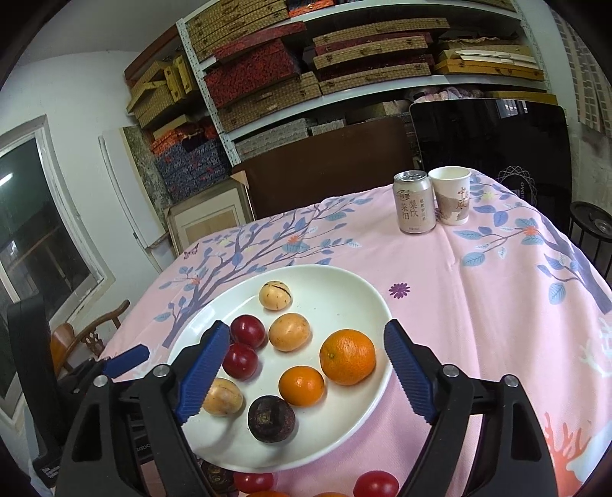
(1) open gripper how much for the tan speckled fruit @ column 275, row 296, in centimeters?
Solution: about 4.0 cm
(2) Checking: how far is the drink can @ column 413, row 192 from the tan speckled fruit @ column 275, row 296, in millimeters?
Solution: about 241 mm
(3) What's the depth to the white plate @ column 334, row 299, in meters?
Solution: about 0.273 m
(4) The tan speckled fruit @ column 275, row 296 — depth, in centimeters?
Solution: about 28.3 cm
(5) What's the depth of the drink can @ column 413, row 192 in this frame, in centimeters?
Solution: about 30.9 cm
